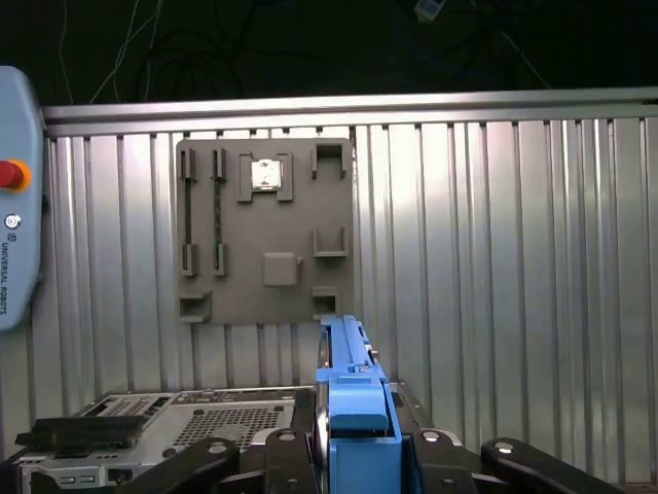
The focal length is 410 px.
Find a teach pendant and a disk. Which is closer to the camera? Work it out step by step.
Teach pendant: at (19, 196), depth ≈ 44.7 cm
Disk: at (350, 381), depth ≈ 13.8 cm
Depths: 13.8 < 44.7
Closer to the camera: disk
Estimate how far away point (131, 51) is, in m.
1.321
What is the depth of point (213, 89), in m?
1.320
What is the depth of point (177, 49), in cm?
131.9
